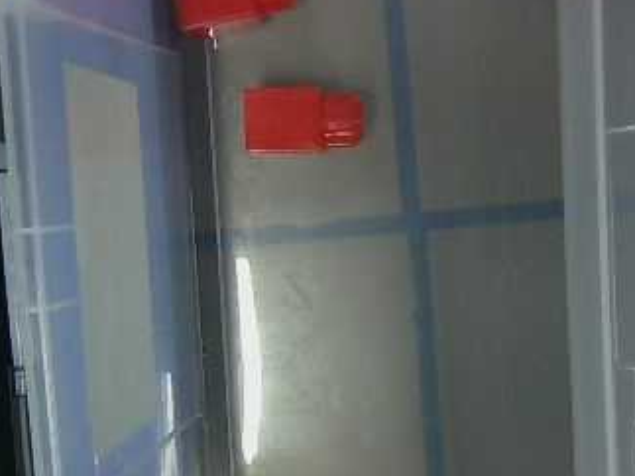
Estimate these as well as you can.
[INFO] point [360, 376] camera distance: 0.482 meters
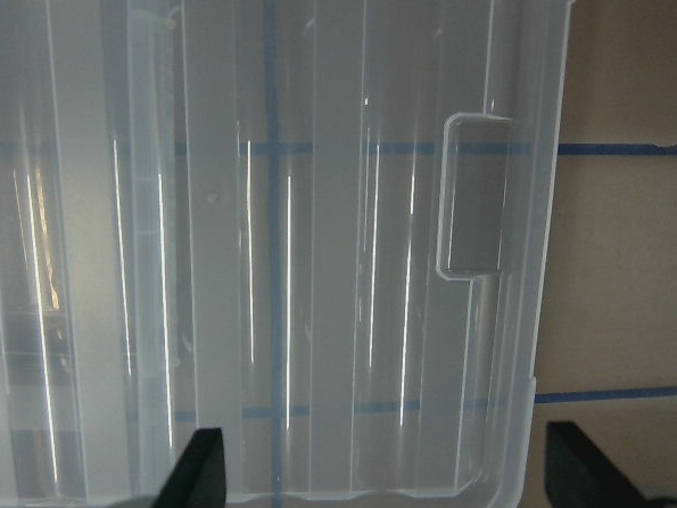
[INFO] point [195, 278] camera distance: 0.457 meters
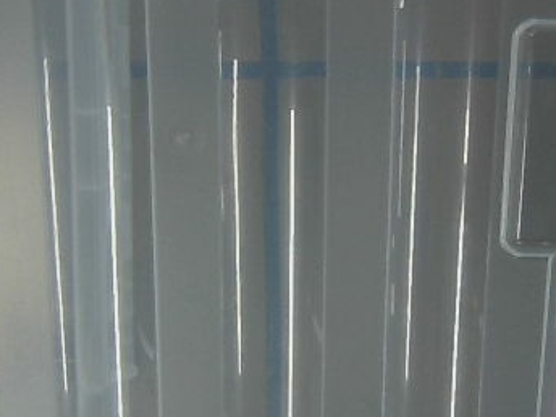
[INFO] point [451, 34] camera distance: 0.441 meters
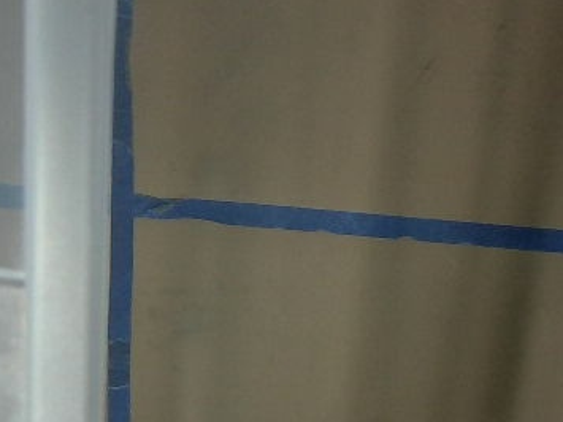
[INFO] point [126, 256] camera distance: 0.326 meters
